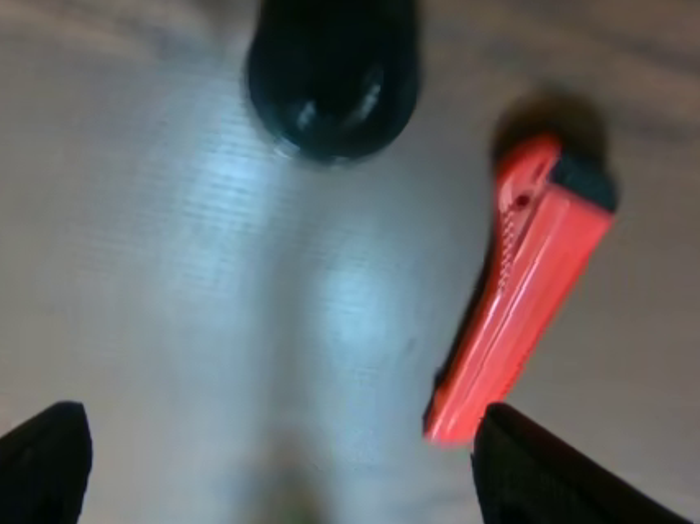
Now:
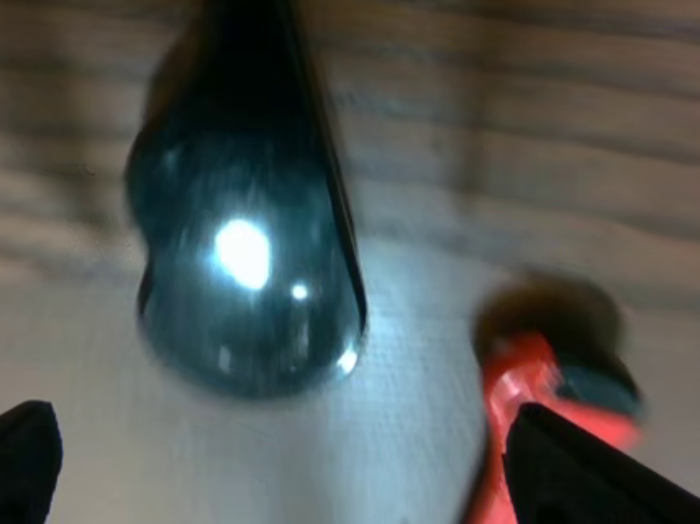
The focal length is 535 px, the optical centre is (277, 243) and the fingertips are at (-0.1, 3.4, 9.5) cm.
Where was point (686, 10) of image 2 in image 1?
out of view
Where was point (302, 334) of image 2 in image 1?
[371, 94]
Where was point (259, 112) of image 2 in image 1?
out of view
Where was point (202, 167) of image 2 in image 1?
out of view
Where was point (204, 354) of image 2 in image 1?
[292, 106]
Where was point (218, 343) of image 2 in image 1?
[307, 97]
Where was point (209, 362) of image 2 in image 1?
[294, 116]
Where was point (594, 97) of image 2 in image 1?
out of view
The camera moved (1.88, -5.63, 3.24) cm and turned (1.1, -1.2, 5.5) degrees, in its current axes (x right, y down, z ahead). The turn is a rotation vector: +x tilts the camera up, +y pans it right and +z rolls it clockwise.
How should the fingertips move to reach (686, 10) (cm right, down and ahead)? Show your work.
In image 1: out of view, so can't triangulate
Estimated depth ~ 8.8 cm
Right of the camera = (x - centre x) * depth / focal length = (686 - 277) * 8.8 / 535 = 6.7 cm
Down from the camera = (y - centre y) * depth / focal length = (10 - 243) * 8.8 / 535 = -3.8 cm
From the fingertips = (right, down, depth) - fingertips = (6.7, -3.8, 8.8) - (-0.1, 3.4, 9.5) = (6.8, -7.2, -0.7) cm
Between the fingers? no
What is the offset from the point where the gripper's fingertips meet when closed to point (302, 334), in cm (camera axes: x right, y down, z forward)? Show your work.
In image 1: (371, 94)
Lens distortion: small
Without the rotation = (371, 94) rotated by (-1.1, 1.2, -5.5) degrees = (368, 96)
Parallax in y = 96 - 334 = -238 px
Pixels from centre = 96 - 243 = -147 px
Depth = (focal length * move down - pixels from centre * move ahead) / parallax = (535 * (-5.63) - (-147) * 3.24) / (-238) = (-3012.05 - (-476.28)) / (-238) = -2535.77 / (-238) = 10.7 cm
Right of the camera = (x - centre x) * depth / focal length = (302 - 277) * 10.7 / 535 = 0.5 cm
Down from the camera = (y - centre y) * depth / focal length = (334 - 243) * 10.7 / 535 = 1.8 cm
From the fingertips = (right, down, depth) - fingertips = (0.5, 1.8, 10.7) - (-0.1, 3.4, 9.5) = (0.6, -1.6, 1.2) cm
Between the fingers? no
